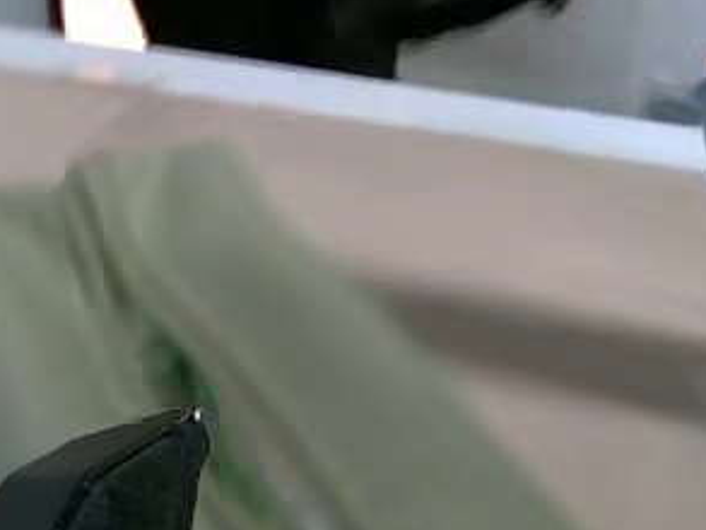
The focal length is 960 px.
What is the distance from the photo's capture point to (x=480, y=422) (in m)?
0.385

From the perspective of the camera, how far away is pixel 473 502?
339 millimetres

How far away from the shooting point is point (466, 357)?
0.430 m

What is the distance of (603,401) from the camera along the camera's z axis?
41.3cm

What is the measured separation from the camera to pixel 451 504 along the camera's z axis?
33.5 centimetres

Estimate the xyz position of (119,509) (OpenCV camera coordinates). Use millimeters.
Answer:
(-20, 21, 80)

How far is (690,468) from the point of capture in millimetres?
376

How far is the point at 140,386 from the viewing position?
336 mm

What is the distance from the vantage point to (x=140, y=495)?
0.085m

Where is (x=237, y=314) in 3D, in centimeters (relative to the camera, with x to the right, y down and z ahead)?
(-4.4, 2.0, 37.6)

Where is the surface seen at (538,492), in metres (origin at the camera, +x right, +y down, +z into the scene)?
(0.071, 0.087, 0.353)

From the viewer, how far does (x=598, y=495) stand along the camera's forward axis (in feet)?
1.169
